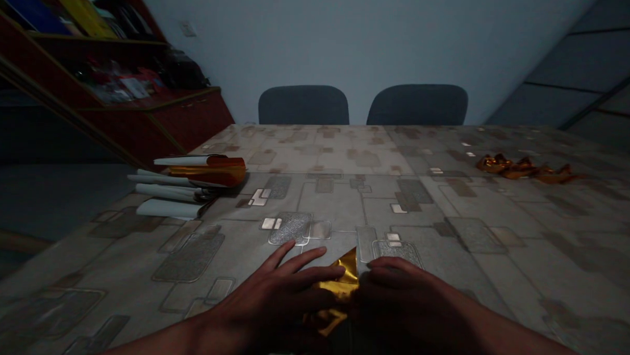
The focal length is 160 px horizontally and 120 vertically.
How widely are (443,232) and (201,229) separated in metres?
0.413

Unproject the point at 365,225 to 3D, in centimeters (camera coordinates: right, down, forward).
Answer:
(8.8, 11.1, 28.3)

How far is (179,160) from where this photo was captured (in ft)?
1.194

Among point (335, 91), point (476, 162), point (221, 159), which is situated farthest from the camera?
point (335, 91)

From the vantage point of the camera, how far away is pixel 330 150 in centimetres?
49.9

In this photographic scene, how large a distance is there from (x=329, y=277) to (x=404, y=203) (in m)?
0.218

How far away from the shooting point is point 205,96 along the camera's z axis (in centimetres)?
130.3

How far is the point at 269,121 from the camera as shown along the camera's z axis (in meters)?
0.737

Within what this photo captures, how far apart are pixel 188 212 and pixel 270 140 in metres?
0.374

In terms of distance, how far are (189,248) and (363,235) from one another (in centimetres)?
27.8

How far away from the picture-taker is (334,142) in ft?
1.789

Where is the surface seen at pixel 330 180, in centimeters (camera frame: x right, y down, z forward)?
(3.8, 0.8, 38.8)

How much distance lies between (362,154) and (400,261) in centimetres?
36.5

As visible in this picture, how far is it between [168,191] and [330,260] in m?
0.328

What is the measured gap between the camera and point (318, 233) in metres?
0.277

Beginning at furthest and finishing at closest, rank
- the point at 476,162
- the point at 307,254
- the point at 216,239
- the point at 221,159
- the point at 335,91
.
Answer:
1. the point at 335,91
2. the point at 476,162
3. the point at 221,159
4. the point at 216,239
5. the point at 307,254

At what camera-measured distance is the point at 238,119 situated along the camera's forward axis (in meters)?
1.759

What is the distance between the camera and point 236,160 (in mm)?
364

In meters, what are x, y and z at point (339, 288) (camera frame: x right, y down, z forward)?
(0.031, 0.184, 0.206)

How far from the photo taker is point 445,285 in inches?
6.17

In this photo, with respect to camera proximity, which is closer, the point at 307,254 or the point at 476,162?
the point at 307,254

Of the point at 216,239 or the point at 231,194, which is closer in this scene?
the point at 216,239
